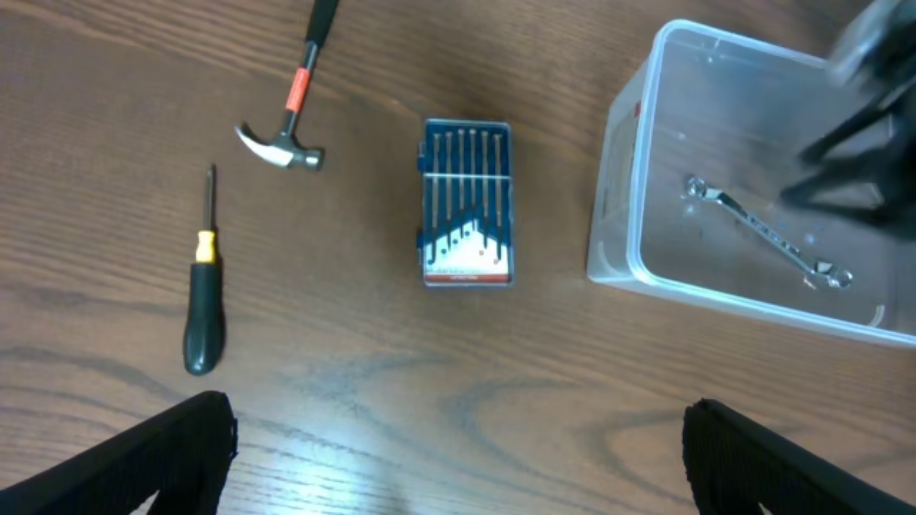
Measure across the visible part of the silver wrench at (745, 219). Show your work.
Physical span ≈ 17.5 cm
Edge pixels: (687, 182), (848, 285)
Span in the image = √((848 - 687)² + (285 - 182)²) = 191 px
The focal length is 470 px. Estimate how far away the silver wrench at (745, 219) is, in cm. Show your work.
Depth = focal length · physical span / span in the image = 470 · 17.5 / 191 = 43.1 cm
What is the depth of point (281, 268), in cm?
34.3
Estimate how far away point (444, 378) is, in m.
0.348
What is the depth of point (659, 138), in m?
0.405
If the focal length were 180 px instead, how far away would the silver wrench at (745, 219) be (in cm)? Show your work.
Depth = focal length · physical span / span in the image = 180 · 17.5 / 191 = 16.5 cm
